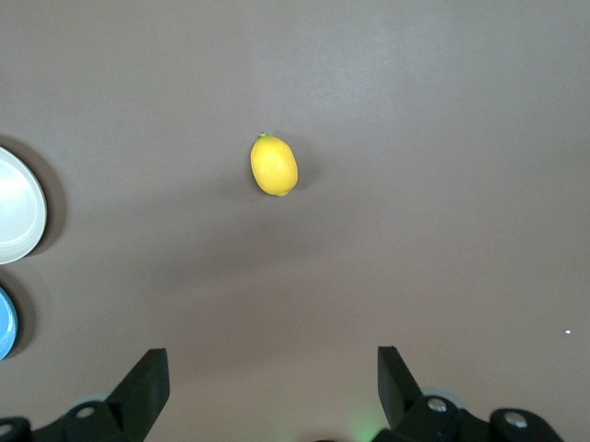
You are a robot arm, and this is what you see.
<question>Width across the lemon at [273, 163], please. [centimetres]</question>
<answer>6.3 centimetres</answer>
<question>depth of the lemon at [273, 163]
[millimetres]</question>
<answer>480 millimetres</answer>
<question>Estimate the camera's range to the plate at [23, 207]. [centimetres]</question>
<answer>54.9 centimetres</answer>
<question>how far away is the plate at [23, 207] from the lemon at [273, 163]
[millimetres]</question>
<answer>403 millimetres</answer>
